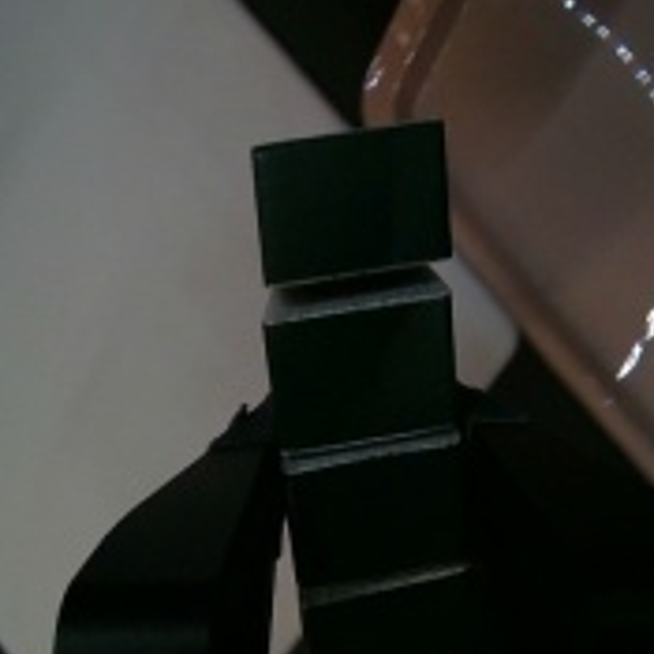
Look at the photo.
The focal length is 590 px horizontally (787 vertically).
Query: From where the camera stands, is the dark green sushi roll at (364, 244) or the point at (121, 252) closer?
Options: the point at (121, 252) | the dark green sushi roll at (364, 244)
Result: the dark green sushi roll at (364, 244)
Query: From where the camera stands, is the point at (398, 158) or the point at (106, 304) closer?
Options: the point at (398, 158) | the point at (106, 304)
Result: the point at (398, 158)
Query: From where the camera stands, is the point at (147, 214) or the point at (345, 401) closer?
Options: the point at (345, 401) | the point at (147, 214)
Result: the point at (345, 401)
Query: From where the camera stands, is the point at (218, 181) or the point at (611, 289) closer?
Options: the point at (611, 289) | the point at (218, 181)
Result: the point at (611, 289)
